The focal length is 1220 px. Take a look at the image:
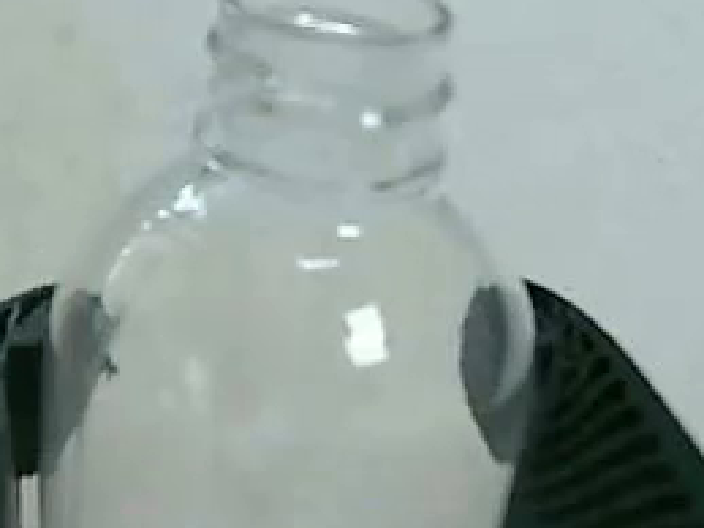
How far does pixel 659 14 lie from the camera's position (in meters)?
0.28

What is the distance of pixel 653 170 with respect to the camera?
25.8cm

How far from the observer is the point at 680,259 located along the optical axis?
0.806 ft

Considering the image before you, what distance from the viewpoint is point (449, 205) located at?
9.89 inches

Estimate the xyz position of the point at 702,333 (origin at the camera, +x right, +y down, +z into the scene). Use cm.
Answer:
(6.5, 1.2, 23.6)

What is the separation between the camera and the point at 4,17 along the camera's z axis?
27.6cm

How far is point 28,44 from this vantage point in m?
0.27

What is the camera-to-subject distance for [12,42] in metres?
0.27

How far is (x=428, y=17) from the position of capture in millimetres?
282

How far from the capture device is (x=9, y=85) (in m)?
0.27
